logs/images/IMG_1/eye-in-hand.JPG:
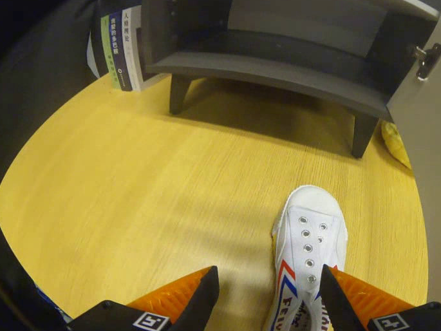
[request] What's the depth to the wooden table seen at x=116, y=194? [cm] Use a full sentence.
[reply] The estimated depth of the wooden table seen at x=116, y=194 from the camera is 27.6 centimetres.
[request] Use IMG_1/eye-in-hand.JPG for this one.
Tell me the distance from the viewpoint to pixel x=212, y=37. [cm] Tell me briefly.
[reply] The camera's distance to pixel x=212, y=37 comes out to 35.8 centimetres.
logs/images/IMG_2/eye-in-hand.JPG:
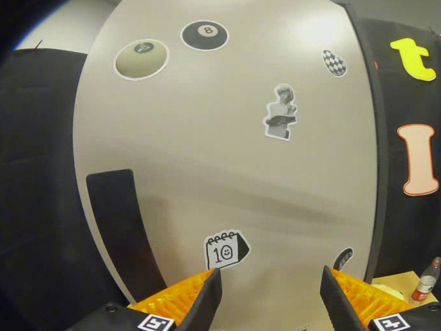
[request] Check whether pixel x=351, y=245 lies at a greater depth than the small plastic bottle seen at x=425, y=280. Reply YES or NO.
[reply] NO.
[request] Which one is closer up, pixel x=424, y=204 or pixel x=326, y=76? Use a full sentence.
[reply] Of pixel x=424, y=204 and pixel x=326, y=76, the one in front from the camera's view is pixel x=326, y=76.
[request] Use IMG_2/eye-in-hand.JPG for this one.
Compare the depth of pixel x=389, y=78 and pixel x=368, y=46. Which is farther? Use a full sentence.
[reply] Checking pixel x=389, y=78 against pixel x=368, y=46, the farther from the camera turns out to be pixel x=389, y=78.
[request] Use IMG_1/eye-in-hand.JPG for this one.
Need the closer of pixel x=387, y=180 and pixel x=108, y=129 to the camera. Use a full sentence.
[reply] Weighing pixel x=387, y=180 against pixel x=108, y=129 for camera distance, the nearer is pixel x=387, y=180.
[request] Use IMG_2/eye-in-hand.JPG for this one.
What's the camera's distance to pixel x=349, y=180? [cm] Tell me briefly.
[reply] The depth of pixel x=349, y=180 is 23.4 centimetres.
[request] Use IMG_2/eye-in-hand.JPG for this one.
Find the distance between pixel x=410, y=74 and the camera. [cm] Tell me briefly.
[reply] Pixel x=410, y=74 is at a depth of 52.4 centimetres.
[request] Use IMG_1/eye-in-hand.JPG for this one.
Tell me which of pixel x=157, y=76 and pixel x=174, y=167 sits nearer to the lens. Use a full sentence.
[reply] Of pixel x=157, y=76 and pixel x=174, y=167, nearest the camera position is pixel x=174, y=167.
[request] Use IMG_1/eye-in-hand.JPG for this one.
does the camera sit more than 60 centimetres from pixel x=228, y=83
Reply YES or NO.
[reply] NO.
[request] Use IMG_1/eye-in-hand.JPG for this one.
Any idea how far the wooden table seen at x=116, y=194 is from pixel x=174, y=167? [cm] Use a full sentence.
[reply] The estimated distance from pixel x=174, y=167 to the wooden table seen at x=116, y=194 is 9.7 centimetres.
